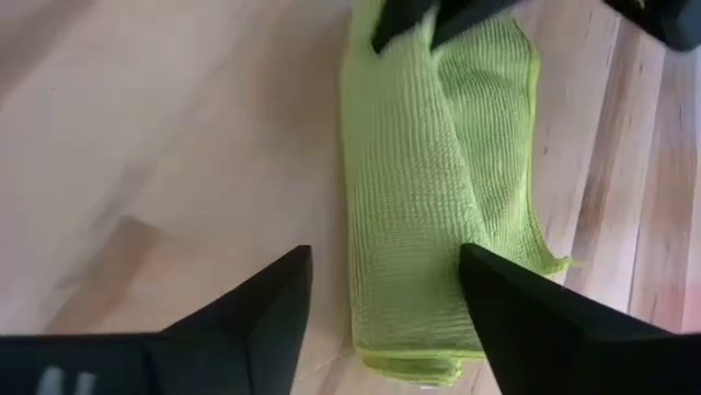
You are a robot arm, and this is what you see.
Given 5 centimeters, is the point at (x=121, y=96) nearer the camera than that?
[1] No
[2] Yes
Answer: 1
What distance is there between the point at (x=625, y=188) and the point at (x=369, y=185)?
[1] 38 centimeters
[2] 8 centimeters
[3] 81 centimeters
[4] 18 centimeters
Answer: 4
How far into the scene is the point at (x=369, y=185), counting from the camera?
[1] 12 centimeters
[2] 23 centimeters
Answer: 1
Is the point at (x=153, y=264) located more distant from the camera compared to the point at (x=495, y=66)?
[1] No
[2] Yes
Answer: 1
Taking 11 centimeters as the threshold, is the point at (x=653, y=319) beyond it from the camera?
[1] No
[2] Yes
Answer: 2
